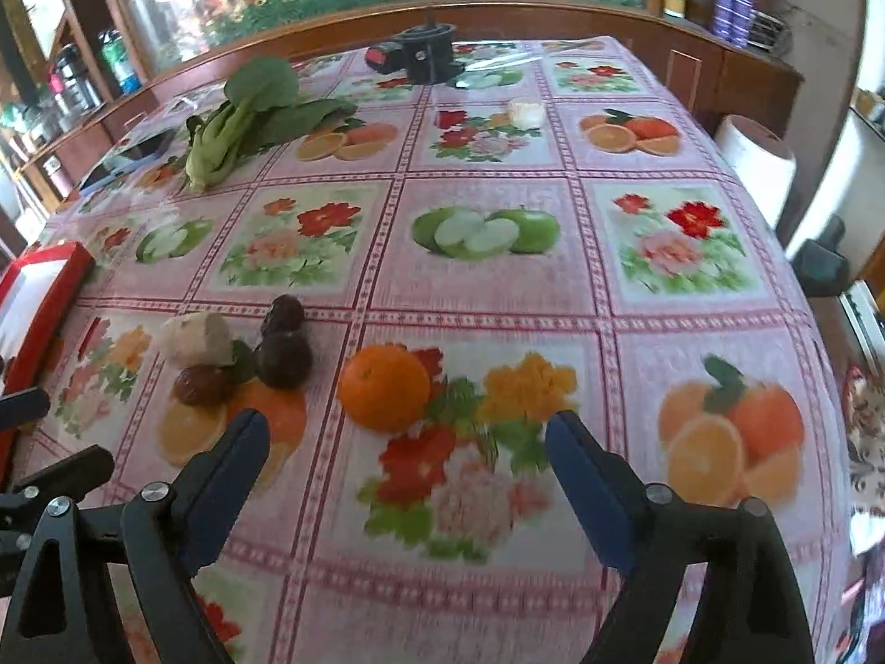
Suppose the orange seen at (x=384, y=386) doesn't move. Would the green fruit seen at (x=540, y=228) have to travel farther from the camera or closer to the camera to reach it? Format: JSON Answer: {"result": "closer"}
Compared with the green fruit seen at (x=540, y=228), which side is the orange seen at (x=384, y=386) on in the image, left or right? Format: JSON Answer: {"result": "left"}
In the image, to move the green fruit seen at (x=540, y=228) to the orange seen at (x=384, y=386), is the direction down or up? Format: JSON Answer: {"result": "down"}
